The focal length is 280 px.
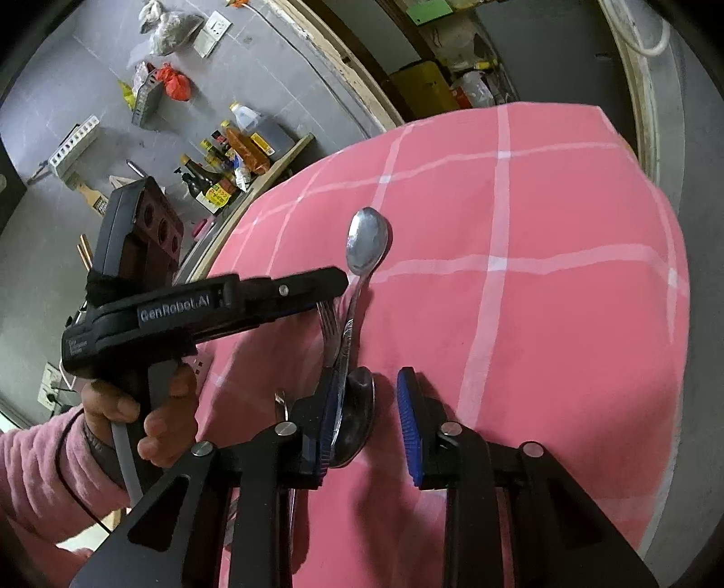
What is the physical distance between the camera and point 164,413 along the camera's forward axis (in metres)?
0.111

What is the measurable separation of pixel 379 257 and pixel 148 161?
1.197 metres

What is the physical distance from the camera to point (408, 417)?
0.089 m

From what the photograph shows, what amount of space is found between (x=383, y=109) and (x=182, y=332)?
756mm

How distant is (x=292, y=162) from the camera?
845 mm

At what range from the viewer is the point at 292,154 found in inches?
27.24

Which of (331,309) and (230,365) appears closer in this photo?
(331,309)

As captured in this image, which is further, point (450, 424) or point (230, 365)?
point (230, 365)

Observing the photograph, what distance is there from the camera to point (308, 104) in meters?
0.641

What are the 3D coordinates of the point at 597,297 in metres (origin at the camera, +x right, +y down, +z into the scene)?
(0.091, -0.003, 0.081)

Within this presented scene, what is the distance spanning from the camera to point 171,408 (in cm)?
11.6

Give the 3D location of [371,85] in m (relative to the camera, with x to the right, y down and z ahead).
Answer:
(0.021, -0.581, 0.569)

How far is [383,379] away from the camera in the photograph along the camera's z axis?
124mm

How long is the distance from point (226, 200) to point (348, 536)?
3.246ft

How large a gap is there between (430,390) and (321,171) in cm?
27.6

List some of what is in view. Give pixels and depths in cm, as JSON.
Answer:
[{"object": "spoon bowl", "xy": [359, 415], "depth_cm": 11.1}]

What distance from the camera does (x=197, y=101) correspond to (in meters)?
0.674

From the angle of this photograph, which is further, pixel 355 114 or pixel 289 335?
pixel 355 114
